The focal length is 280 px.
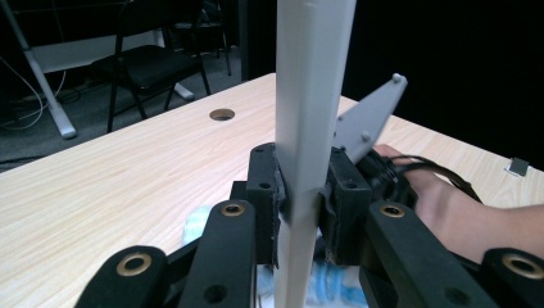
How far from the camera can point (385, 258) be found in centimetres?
6.3

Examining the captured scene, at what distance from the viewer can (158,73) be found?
48.05 inches

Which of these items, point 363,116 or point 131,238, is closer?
point 363,116

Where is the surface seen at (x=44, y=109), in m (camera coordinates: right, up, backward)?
(-1.435, 0.282, -1.741)

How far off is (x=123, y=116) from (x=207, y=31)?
3.046ft

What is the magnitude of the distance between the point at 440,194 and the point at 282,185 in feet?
0.593

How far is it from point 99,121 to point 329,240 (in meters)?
1.940

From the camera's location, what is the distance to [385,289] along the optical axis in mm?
68

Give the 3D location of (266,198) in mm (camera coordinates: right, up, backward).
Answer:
(-2, -13, -82)

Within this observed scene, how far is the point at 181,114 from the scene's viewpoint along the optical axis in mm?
543

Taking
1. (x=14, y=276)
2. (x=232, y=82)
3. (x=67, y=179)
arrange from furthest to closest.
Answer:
(x=232, y=82) → (x=67, y=179) → (x=14, y=276)

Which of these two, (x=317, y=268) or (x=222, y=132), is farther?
(x=222, y=132)

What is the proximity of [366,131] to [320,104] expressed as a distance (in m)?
0.124

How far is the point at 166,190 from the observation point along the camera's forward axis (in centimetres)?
37.8

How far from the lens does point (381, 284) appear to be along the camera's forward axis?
0.229 ft

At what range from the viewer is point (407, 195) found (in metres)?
0.207

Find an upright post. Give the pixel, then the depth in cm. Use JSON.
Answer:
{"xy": [308, 96], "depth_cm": 6.8}

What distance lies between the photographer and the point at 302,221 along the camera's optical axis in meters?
0.089
